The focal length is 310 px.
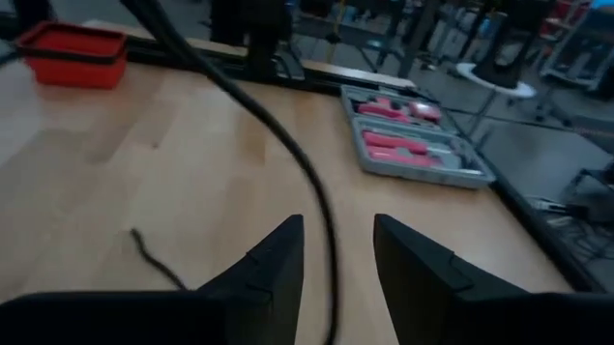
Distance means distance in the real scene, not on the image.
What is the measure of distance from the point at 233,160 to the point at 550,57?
4020mm

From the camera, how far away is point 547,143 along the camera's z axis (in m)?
2.747

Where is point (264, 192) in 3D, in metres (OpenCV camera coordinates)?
(-0.047, 0.023, 0.351)

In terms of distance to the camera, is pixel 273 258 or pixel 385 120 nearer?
pixel 273 258

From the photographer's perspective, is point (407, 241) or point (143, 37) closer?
point (407, 241)

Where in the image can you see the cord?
[297,152]

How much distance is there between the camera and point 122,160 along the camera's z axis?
34.2cm

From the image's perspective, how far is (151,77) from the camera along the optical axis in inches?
19.93

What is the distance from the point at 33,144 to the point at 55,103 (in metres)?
0.089

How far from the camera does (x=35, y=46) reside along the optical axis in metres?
0.427

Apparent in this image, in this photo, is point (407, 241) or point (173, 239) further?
point (173, 239)

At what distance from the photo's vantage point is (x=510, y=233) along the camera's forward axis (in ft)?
1.273

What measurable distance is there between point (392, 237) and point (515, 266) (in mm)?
344

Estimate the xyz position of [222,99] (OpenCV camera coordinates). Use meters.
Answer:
(-0.133, -0.116, 0.500)

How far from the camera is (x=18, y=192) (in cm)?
28.1

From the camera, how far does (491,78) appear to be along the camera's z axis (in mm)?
1513

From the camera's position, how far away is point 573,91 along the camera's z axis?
11.107 feet

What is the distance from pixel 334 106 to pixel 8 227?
1.504ft
